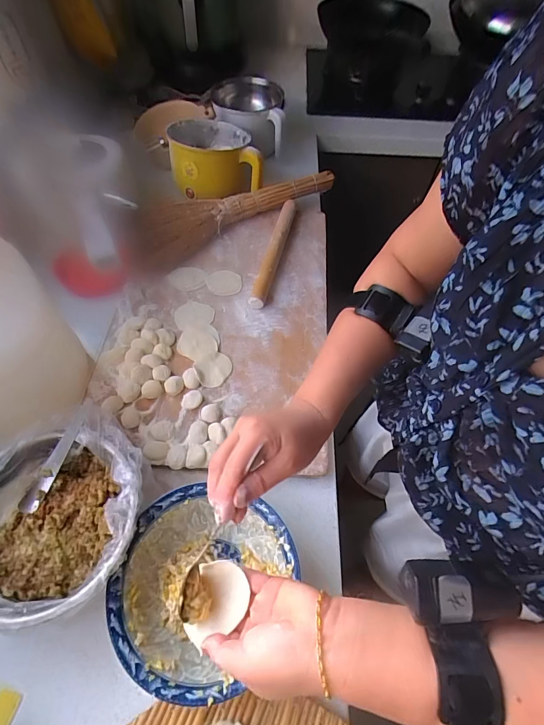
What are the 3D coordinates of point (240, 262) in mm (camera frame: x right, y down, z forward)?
(-61, -193, 734)

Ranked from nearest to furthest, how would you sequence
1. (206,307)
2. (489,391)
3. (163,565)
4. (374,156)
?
1. (489,391)
2. (163,565)
3. (206,307)
4. (374,156)

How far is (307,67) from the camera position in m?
1.300

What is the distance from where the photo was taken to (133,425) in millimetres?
549

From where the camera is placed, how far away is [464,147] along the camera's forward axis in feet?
0.858

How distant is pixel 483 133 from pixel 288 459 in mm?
264

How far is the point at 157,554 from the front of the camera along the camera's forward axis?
45.9cm

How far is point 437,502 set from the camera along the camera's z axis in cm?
34.2

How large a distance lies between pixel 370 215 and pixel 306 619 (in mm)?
1166

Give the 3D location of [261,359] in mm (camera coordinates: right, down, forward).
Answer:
(-17, -5, 622)

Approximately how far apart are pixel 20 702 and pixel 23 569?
132mm

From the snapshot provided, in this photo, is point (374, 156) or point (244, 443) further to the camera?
point (374, 156)

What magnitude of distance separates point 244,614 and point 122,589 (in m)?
0.176

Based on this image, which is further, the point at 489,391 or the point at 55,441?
the point at 55,441

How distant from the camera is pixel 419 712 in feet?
0.758

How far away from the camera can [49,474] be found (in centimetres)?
46.3

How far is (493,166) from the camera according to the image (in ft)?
0.785

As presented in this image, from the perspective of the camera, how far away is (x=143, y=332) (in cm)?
62.5

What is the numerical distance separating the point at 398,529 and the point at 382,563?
0.120m

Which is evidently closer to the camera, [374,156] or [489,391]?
[489,391]

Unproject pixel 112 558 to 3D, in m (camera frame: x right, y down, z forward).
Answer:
(-0.169, 0.207, 0.401)

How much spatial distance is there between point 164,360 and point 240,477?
35.1cm

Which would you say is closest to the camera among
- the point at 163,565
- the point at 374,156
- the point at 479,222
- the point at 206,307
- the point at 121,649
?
the point at 479,222
